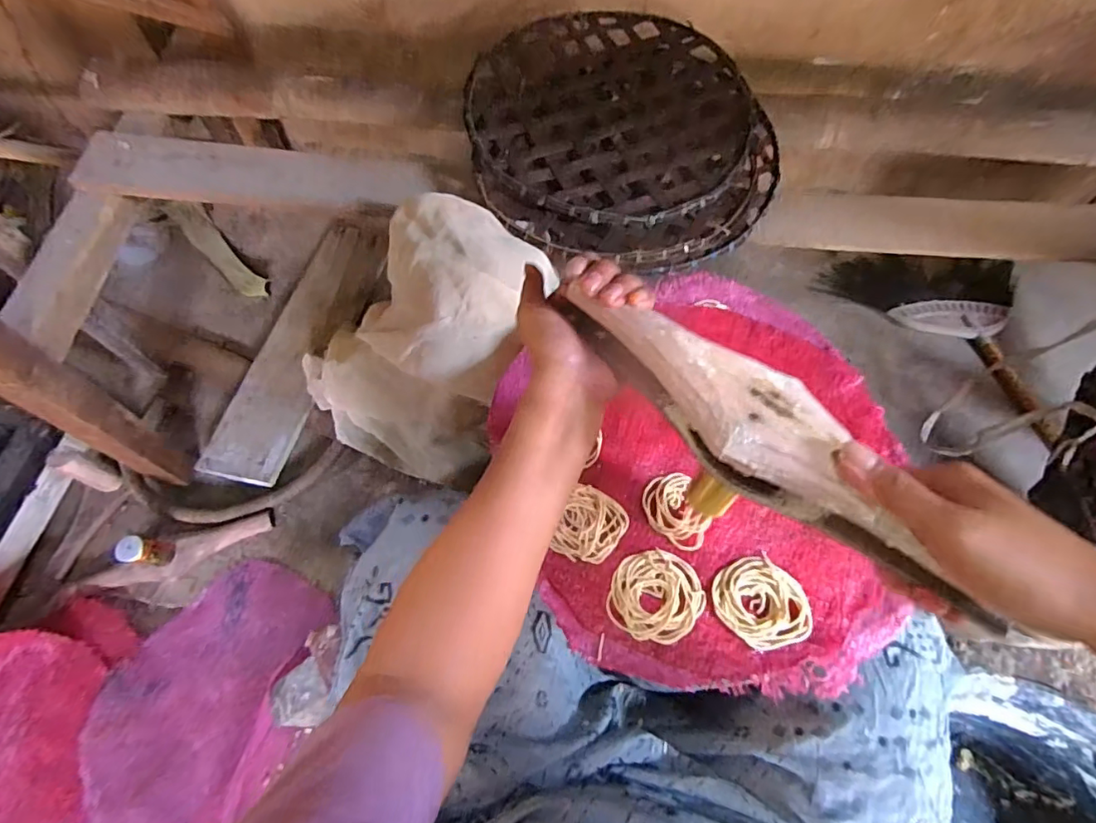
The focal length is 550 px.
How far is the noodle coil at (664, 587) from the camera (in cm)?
43.2
